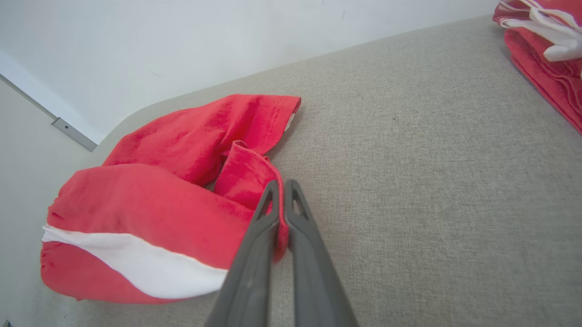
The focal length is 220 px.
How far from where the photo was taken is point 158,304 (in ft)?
0.479

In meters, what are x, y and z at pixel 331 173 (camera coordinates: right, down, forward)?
(0.032, 0.008, 0.172)

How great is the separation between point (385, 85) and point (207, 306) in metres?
0.238

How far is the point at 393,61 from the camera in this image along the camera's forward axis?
0.246 metres

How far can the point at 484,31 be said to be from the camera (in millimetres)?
233

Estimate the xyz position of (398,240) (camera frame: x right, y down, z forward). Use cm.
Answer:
(6.4, 4.6, 13.1)

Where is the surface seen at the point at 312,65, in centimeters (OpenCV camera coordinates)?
(3.0, -13.2, 30.1)

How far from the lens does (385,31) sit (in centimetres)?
41.7

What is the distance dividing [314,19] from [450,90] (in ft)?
1.108

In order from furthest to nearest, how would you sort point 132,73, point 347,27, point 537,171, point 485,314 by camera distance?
point 132,73 → point 347,27 → point 537,171 → point 485,314

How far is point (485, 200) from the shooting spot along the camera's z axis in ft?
0.418

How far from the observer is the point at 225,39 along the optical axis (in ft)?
1.657

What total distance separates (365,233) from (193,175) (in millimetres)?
141

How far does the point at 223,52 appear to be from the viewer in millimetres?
533

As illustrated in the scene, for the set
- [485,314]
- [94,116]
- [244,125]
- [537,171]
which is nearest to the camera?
[485,314]

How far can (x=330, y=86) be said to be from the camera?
0.816ft

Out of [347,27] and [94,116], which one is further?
[94,116]

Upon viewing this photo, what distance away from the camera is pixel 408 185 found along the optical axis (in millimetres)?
148

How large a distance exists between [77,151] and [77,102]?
206 millimetres

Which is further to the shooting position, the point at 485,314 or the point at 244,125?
the point at 244,125

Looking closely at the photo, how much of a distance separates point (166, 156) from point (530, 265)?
0.262 metres

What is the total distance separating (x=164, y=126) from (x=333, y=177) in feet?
0.622

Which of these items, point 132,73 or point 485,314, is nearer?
point 485,314
